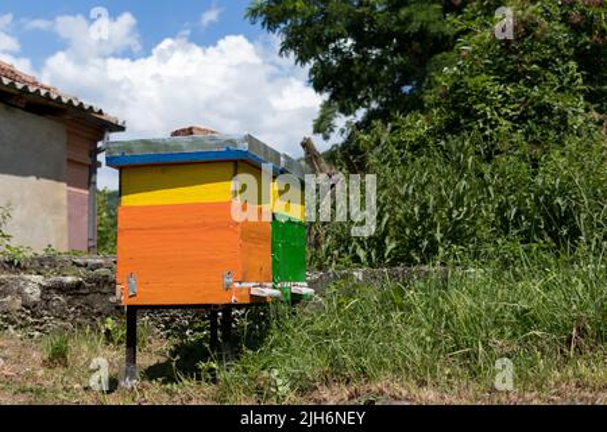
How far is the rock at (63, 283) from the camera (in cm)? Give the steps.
Endpoints: (43, 283), (83, 283)
Physical size: about 38.9 cm
Apparent size = 83 - 43 = 40 px
Focal length: about 740 px
Distance from the camera = focal length * physical size / apparent size = 740 * 38.9 / 40 = 719.6 cm
